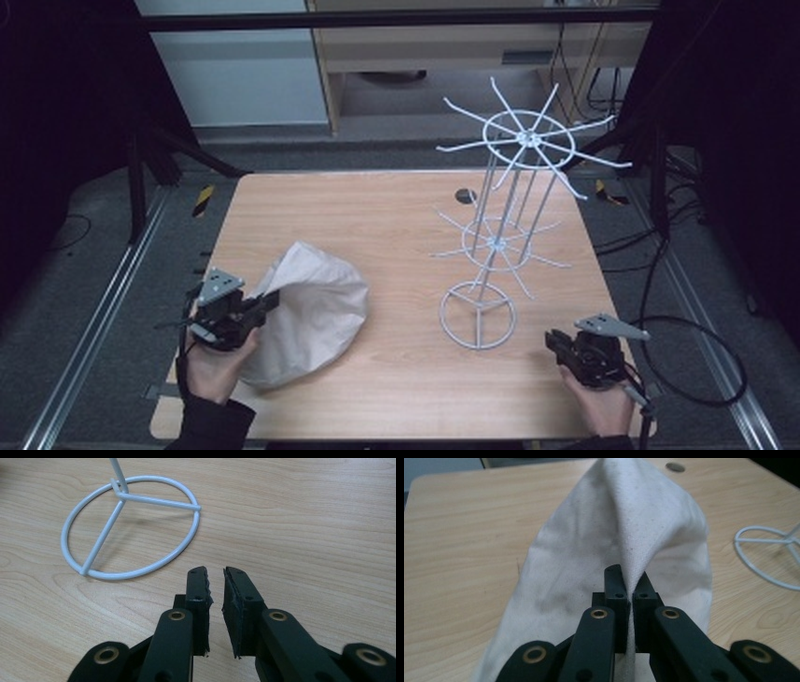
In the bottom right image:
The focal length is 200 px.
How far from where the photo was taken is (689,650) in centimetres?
5.4

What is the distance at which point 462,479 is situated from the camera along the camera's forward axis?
0.387m

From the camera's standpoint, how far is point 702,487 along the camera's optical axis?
449 mm

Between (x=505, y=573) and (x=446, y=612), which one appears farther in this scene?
(x=505, y=573)

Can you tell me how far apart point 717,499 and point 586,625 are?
46.6cm

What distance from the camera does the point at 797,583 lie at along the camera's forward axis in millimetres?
302

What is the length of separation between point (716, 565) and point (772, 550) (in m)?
0.122

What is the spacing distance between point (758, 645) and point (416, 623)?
0.295 metres

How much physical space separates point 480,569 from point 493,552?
3.2cm

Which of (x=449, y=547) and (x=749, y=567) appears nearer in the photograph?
(x=449, y=547)

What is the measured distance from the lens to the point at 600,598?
94 mm

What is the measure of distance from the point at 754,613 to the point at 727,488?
322mm

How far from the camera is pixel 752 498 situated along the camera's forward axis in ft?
1.440

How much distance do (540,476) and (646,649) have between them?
43.1 centimetres

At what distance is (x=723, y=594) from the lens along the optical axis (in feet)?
0.913

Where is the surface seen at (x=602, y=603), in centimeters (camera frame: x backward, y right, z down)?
(-9.1, 0.0, 1.5)

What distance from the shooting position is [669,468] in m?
0.489

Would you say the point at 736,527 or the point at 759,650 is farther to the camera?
the point at 736,527

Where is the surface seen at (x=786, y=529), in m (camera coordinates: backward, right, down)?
(-0.382, 0.350, -0.077)

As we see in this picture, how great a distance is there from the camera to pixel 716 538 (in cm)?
34.8

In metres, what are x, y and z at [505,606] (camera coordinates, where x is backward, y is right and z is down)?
(-0.238, -0.114, 0.043)

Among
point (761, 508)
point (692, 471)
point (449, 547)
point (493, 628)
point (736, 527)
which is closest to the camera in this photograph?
point (493, 628)

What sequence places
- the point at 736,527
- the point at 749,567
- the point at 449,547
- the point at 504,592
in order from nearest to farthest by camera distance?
the point at 504,592
the point at 449,547
the point at 749,567
the point at 736,527
